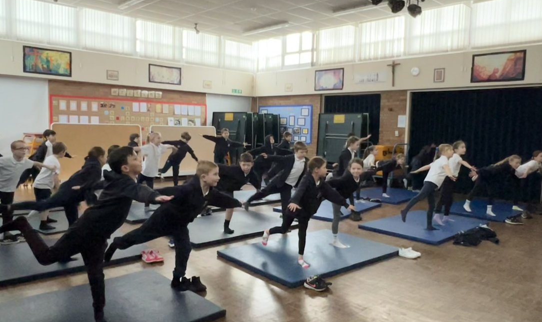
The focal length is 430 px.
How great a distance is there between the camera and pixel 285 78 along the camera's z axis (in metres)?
14.3

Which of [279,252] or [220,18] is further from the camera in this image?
[220,18]

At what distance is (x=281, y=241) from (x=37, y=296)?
317 centimetres

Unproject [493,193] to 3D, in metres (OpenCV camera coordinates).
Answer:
(5.12, 0.74, 9.97)

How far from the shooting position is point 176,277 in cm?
411

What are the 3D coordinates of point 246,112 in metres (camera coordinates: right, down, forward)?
(-0.78, -1.56, 13.79)

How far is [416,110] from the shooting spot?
1177 centimetres

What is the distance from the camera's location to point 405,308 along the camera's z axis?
4.10 metres

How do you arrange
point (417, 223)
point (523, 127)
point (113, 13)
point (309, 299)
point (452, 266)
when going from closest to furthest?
point (309, 299)
point (452, 266)
point (417, 223)
point (523, 127)
point (113, 13)

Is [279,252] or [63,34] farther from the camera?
[63,34]

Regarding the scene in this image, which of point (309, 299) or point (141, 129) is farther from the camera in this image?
point (141, 129)

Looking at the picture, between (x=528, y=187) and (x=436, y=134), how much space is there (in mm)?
2495

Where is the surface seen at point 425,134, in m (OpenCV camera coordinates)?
(4.16, -0.72, 11.66)

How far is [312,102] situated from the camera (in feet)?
45.1

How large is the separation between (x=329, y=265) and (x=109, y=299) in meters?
2.49

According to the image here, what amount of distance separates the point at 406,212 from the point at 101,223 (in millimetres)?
5220

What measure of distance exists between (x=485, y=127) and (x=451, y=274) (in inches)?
266

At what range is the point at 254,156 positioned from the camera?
11.2m

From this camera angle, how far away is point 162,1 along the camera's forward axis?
34.8 feet

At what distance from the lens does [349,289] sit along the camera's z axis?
4.53 meters

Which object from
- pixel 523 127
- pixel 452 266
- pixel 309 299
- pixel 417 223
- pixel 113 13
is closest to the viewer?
pixel 309 299

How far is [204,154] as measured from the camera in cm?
1293

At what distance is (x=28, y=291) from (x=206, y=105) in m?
10.6
